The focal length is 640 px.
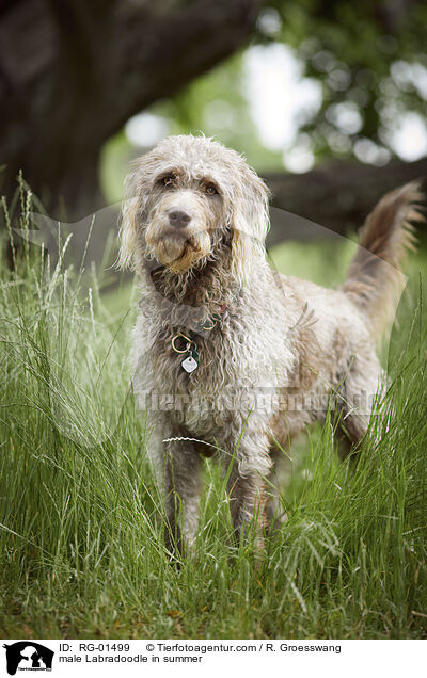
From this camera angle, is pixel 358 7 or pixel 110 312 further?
pixel 358 7

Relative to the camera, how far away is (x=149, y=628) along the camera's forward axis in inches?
93.4

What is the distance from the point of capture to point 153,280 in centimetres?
266

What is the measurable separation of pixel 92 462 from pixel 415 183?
2237 millimetres

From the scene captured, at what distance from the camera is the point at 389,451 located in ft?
8.61

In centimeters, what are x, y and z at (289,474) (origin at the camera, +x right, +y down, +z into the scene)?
(37, 65, 305)

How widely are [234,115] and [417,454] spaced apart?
5.35m

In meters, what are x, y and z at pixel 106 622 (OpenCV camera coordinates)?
(-0.40, 1.04, 2.35)

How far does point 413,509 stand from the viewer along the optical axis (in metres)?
2.67

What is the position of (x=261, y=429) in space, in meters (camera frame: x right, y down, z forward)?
(0.21, 0.39, 2.79)

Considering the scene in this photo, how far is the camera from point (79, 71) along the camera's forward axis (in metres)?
6.78

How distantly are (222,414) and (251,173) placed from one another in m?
1.02

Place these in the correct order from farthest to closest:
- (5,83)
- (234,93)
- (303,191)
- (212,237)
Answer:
(234,93) > (5,83) > (303,191) > (212,237)

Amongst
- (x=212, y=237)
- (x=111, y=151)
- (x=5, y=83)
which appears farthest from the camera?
(x=5, y=83)

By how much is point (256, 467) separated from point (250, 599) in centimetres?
57

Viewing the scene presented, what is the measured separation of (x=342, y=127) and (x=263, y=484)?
12.0 ft

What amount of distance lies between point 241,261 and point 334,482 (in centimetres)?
99

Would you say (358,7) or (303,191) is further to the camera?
(358,7)

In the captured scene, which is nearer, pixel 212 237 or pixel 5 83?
pixel 212 237

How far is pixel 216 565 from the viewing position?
98.7 inches

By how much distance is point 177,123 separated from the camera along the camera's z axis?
299 inches

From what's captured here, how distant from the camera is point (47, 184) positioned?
5.02 m

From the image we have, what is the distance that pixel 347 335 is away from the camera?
3.29 m
